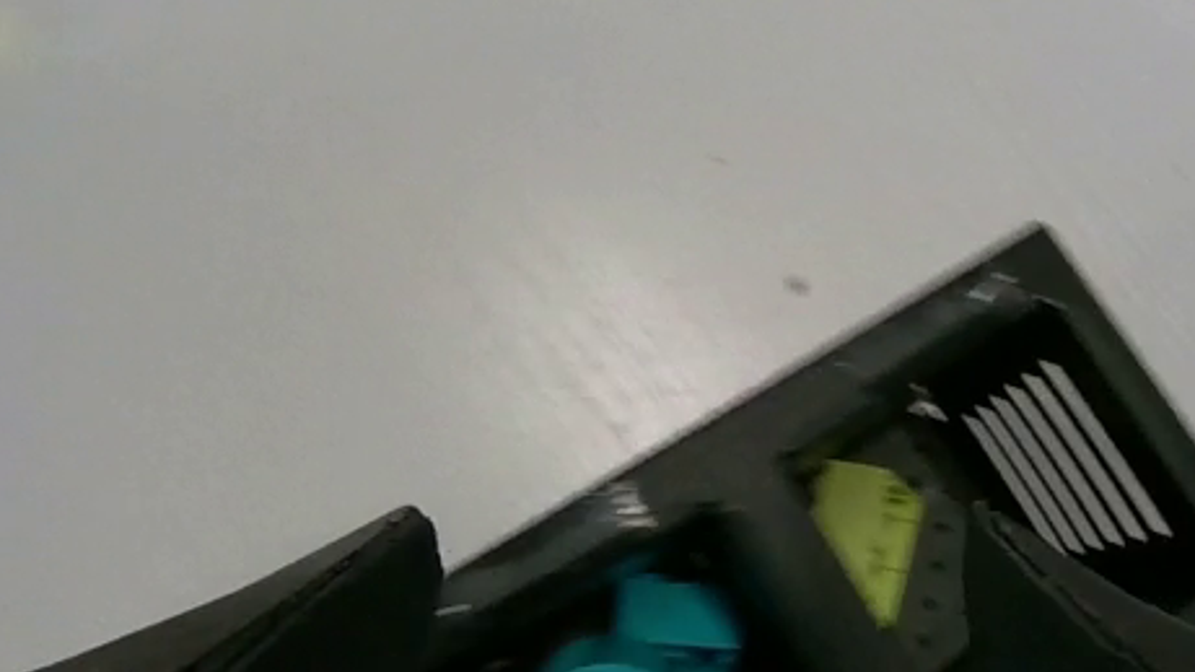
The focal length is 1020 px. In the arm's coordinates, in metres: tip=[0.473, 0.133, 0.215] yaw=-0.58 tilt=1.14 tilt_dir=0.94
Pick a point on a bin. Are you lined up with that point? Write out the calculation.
Bin: at (768, 564)
Spot straight below the gripper: (664, 598)
Gap right in the image ~ 0.019 m
Gap up in the image ~ 0.003 m
Image right, in the arm's axes = (cos(yaw), sin(yaw)) = (cos(-0.58), sin(-0.58)) = (0.836, -0.548)
Image up, in the arm's axes = (-sin(yaw), cos(yaw)) = (0.548, 0.836)
Move = gap right * image right + gap up * image up = 0.019 * (0.836, -0.548) + 0.003 * (0.548, 0.836) = (0.018, -0.008) m
Target = tip + move = (0.473, 0.133) + (0.018, -0.008) = (0.491, 0.125) m
Length of the move = sqrt(0.018**2 + (-0.008)**2) = 0.01970 m
Lined up (within 0.02 m)? 0.01970 < 0.02, so yes
